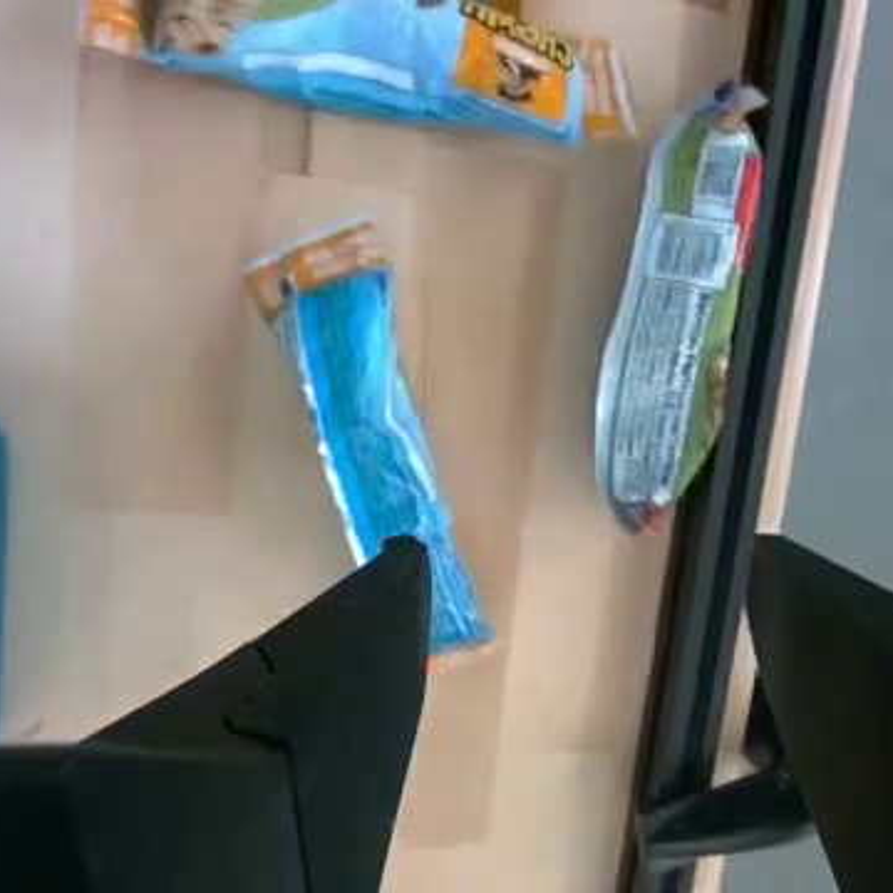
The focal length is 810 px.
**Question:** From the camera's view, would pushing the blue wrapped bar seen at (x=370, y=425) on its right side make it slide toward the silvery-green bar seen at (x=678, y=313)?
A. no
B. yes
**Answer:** A.

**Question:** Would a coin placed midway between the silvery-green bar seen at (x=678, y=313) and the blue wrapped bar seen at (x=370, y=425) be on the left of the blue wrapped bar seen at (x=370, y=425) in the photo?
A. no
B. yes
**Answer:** A.

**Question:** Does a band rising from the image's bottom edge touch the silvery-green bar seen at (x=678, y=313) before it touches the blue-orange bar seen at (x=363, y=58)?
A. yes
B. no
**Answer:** A.

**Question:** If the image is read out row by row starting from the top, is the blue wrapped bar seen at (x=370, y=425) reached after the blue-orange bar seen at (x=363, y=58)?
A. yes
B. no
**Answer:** A.

